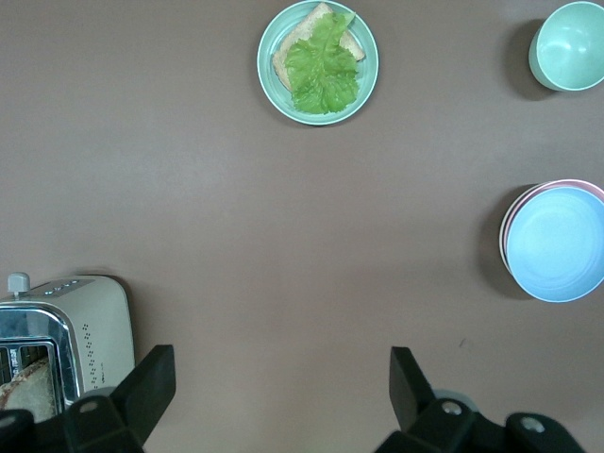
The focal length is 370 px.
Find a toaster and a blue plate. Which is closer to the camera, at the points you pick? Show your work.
Toaster: at (56, 331), depth ≈ 47.8 cm
Blue plate: at (557, 243), depth ≈ 65.0 cm
Compare the depths: 47.8 < 65.0
Closer to the camera: toaster
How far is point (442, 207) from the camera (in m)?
0.648
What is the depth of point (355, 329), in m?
0.669
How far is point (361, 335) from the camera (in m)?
0.671
